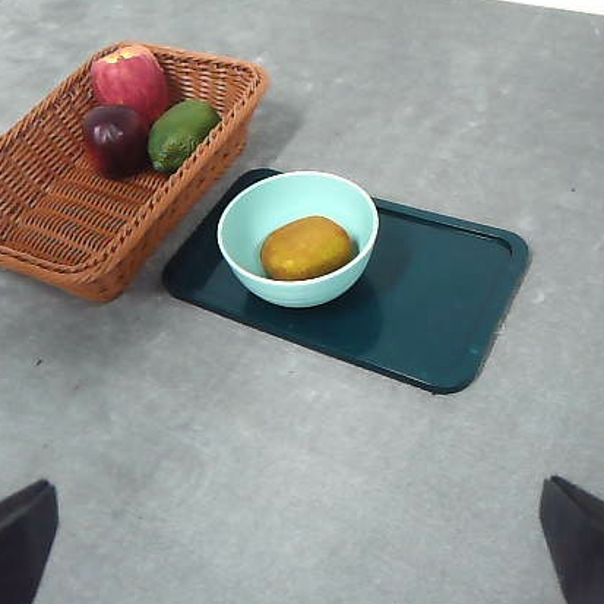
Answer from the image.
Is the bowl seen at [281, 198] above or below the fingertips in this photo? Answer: In the photo, the bowl seen at [281, 198] is above the fingertips.
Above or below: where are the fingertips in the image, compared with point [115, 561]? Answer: In the image, the fingertips are above point [115, 561].
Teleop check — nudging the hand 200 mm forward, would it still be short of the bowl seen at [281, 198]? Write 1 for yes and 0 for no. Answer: 1
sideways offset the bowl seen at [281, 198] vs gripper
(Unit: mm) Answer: The lateral shift required before the jaws line up with the bowl seen at [281, 198] is 14 mm to the left.
